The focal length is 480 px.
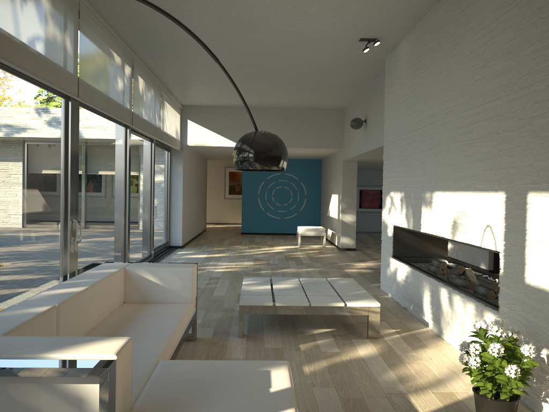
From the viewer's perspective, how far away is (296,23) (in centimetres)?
507

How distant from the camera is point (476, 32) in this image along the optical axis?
11.9 feet

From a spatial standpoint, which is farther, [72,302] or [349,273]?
[349,273]

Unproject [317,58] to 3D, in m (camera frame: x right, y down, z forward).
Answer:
(0.57, -1.89, 6.36)

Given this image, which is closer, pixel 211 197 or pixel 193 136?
pixel 193 136

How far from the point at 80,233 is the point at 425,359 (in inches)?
127

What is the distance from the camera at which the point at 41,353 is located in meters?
1.76

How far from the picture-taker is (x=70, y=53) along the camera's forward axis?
4.21 m

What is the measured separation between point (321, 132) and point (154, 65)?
4358 mm

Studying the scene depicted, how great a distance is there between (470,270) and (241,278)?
11.0ft

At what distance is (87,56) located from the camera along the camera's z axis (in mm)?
4611

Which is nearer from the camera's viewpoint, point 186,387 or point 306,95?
point 186,387

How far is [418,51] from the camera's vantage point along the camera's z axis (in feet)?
16.2

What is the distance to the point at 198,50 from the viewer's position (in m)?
6.08

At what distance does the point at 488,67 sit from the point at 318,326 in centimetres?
263

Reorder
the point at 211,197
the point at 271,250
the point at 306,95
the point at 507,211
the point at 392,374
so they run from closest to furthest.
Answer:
the point at 507,211 → the point at 392,374 → the point at 306,95 → the point at 271,250 → the point at 211,197

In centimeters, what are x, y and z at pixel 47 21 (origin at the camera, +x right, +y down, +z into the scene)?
(-179, -141, 375)

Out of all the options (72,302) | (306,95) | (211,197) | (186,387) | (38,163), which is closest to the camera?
(186,387)

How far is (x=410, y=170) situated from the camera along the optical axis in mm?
5174

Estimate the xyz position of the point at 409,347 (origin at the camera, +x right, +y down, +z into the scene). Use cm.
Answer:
(111, 121, 391)

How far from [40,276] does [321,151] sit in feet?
26.0

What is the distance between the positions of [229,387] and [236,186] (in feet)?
50.5

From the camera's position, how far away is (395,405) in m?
2.84
